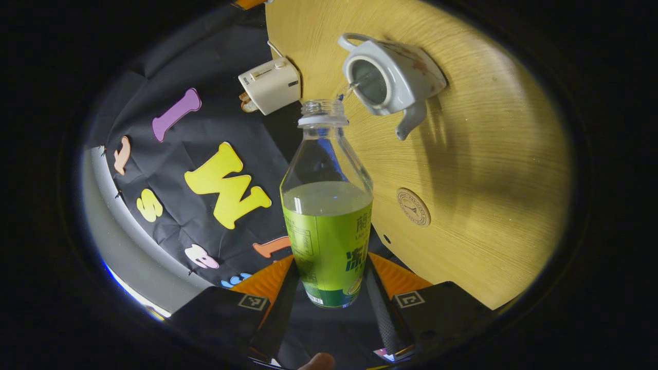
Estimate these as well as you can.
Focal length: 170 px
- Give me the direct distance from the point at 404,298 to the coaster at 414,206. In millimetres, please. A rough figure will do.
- 261 mm
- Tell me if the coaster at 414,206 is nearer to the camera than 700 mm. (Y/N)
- Y
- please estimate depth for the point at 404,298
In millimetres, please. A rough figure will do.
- 62 mm
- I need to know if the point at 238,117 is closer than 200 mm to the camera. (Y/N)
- N
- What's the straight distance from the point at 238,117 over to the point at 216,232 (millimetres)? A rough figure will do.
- 576 mm
